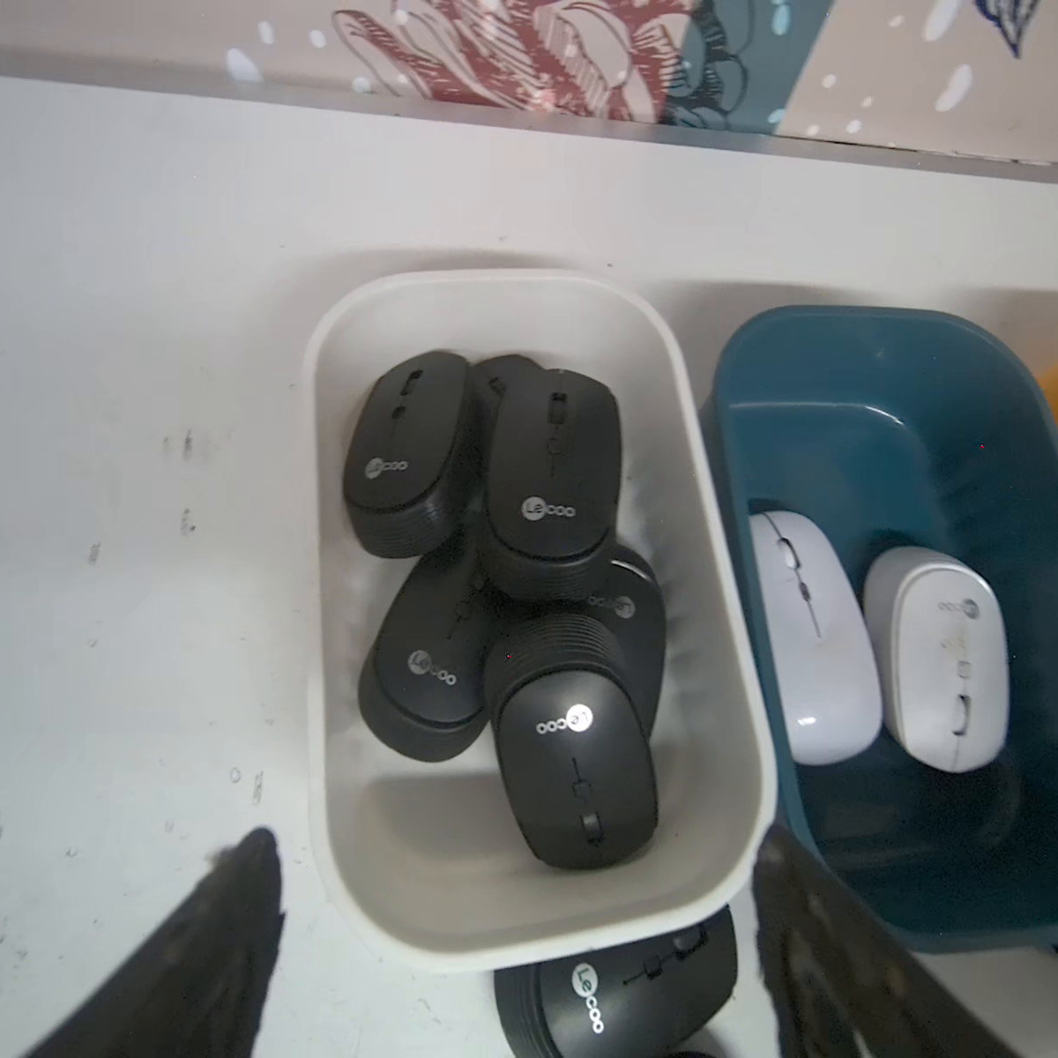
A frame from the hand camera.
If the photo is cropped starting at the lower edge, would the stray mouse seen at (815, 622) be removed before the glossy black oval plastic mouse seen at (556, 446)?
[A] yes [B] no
A
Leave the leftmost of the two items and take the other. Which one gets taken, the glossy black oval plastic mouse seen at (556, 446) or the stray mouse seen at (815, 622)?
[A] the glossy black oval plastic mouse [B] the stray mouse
B
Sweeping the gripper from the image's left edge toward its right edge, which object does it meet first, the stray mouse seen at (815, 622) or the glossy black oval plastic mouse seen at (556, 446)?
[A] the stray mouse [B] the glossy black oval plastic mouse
B
